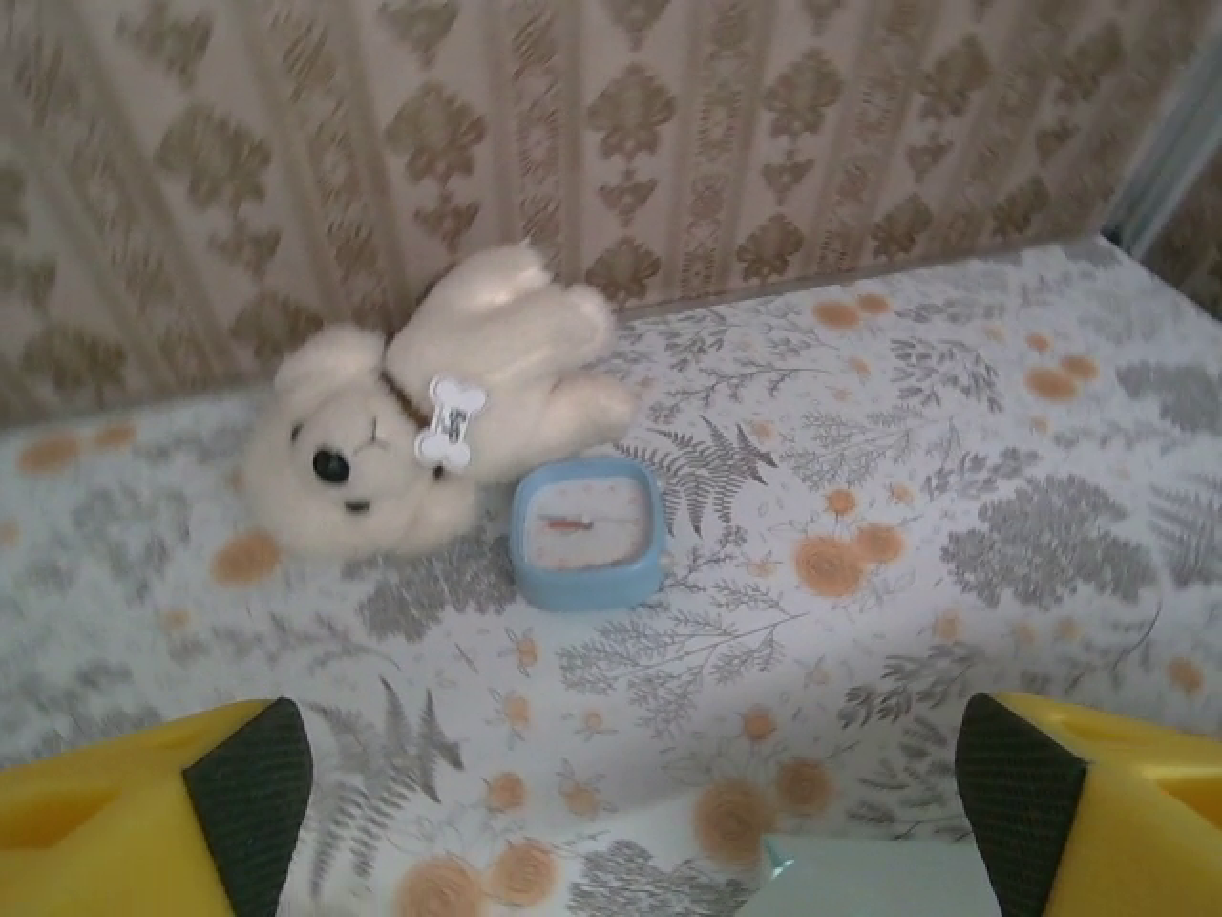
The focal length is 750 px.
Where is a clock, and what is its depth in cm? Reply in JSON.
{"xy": [587, 524], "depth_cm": 45.0}
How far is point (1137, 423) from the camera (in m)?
0.58
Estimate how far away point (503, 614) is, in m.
0.45
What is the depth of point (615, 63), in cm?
51.1
